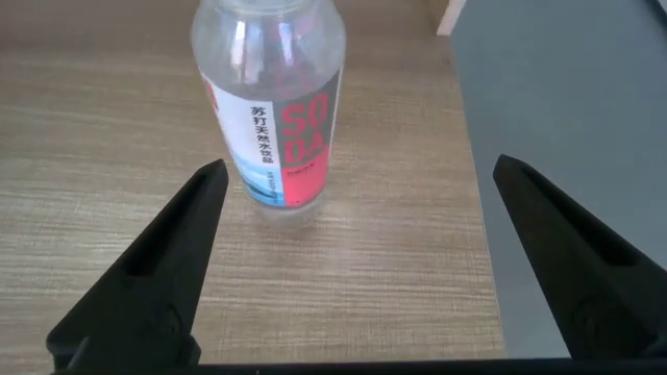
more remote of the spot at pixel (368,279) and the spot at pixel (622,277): the spot at pixel (368,279)
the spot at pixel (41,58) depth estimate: 32.5 cm
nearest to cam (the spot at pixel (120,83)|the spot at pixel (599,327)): the spot at pixel (599,327)
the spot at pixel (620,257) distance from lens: 7.6 cm
